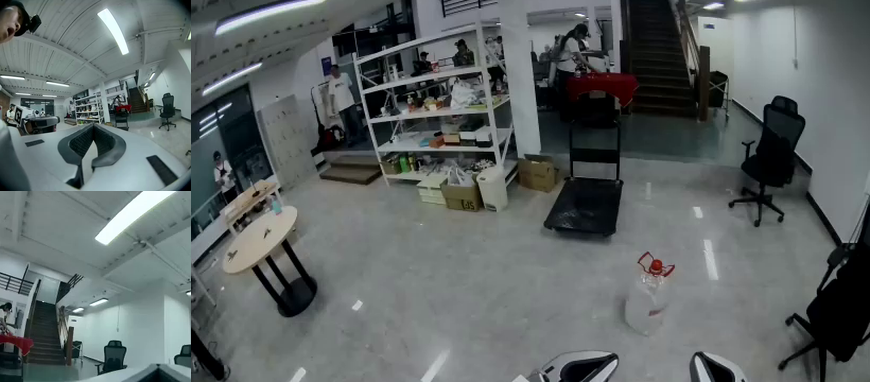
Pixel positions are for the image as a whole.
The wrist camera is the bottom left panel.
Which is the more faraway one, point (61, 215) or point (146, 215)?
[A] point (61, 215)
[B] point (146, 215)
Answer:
[A] point (61, 215)
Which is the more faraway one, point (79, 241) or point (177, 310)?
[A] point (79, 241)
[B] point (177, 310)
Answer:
[B] point (177, 310)
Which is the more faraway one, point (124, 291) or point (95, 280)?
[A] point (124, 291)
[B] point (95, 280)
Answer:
[A] point (124, 291)
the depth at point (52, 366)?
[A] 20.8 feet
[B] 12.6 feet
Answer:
[B] 12.6 feet
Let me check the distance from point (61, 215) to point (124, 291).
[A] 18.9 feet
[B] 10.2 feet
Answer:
[B] 10.2 feet
